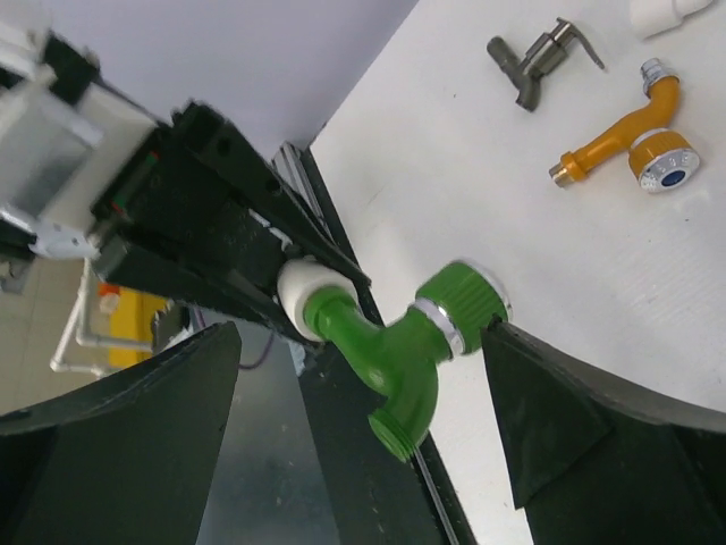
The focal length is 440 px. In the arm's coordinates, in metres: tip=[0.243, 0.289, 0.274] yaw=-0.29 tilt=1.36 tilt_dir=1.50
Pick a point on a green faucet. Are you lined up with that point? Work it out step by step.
Green faucet: at (394, 358)
Where the gripper would land if lowered straight down: (430, 348)
Gap right in the image ~ -0.011 m
Gap up in the image ~ -0.003 m
Image right, in the arm's axes = (cos(yaw), sin(yaw)) = (cos(-0.29), sin(-0.29)) = (0.958, -0.286)
Image up, in the arm's axes = (-sin(yaw), cos(yaw)) = (0.286, 0.958)
Move = gap right * image right + gap up * image up = -0.011 * (0.958, -0.286) + (-0.003) * (0.286, 0.958) = (-0.011, 0.000) m
New position = tip + move = (0.243, 0.289) + (-0.011, 0.000) = (0.232, 0.289) m
Distance to move = sqrt((-0.011)**2 + 0.000**2) = 0.011 m
Lined up (within 0.02 m)? 0.011 < 0.02, so yes
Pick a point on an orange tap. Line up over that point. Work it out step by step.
Orange tap: at (664, 159)
Where the gripper would land if lowered straight down: (430, 348)
Gap right in the image ~ 0.073 m
Gap up in the image ~ 0.149 m
Image right, in the arm's axes = (cos(yaw), sin(yaw)) = (cos(-0.29), sin(-0.29)) = (0.958, -0.286)
Image up, in the arm's axes = (-sin(yaw), cos(yaw)) = (0.286, 0.958)
Move = gap right * image right + gap up * image up = 0.073 * (0.958, -0.286) + 0.149 * (0.286, 0.958) = (0.113, 0.122) m
New position = tip + move = (0.243, 0.289) + (0.113, 0.122) = (0.356, 0.411) m
Distance to move = sqrt(0.113**2 + 0.122**2) = 0.166 m
Lined up before the move (within 0.02 m)? 0.166 >= 0.02, so no
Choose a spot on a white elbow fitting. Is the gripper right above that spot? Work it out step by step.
White elbow fitting: at (651, 16)
Where the gripper would land if lowered straight down: (430, 348)
Gap right in the image ~ 0.093 m
Gap up in the image ~ 0.277 m
Image right, in the arm's axes = (cos(yaw), sin(yaw)) = (cos(-0.29), sin(-0.29)) = (0.958, -0.286)
Image up, in the arm's axes = (-sin(yaw), cos(yaw)) = (0.286, 0.958)
Move = gap right * image right + gap up * image up = 0.093 * (0.958, -0.286) + 0.277 * (0.286, 0.958) = (0.168, 0.239) m
New position = tip + move = (0.243, 0.289) + (0.168, 0.239) = (0.411, 0.528) m
Distance to move = sqrt(0.168**2 + 0.239**2) = 0.292 m
Lined up (within 0.02 m)? 0.292 >= 0.02, so no
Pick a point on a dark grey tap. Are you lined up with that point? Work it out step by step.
Dark grey tap: at (548, 51)
Where the gripper would land if lowered straight down: (430, 348)
Gap right in the image ~ 0.013 m
Gap up in the image ~ 0.309 m
Image right, in the arm's axes = (cos(yaw), sin(yaw)) = (cos(-0.29), sin(-0.29)) = (0.958, -0.286)
Image up, in the arm's axes = (-sin(yaw), cos(yaw)) = (0.286, 0.958)
Move = gap right * image right + gap up * image up = 0.013 * (0.958, -0.286) + 0.309 * (0.286, 0.958) = (0.101, 0.292) m
New position = tip + move = (0.243, 0.289) + (0.101, 0.292) = (0.344, 0.581) m
Distance to move = sqrt(0.101**2 + 0.292**2) = 0.309 m
Lined up (within 0.02 m)? 0.309 >= 0.02, so no
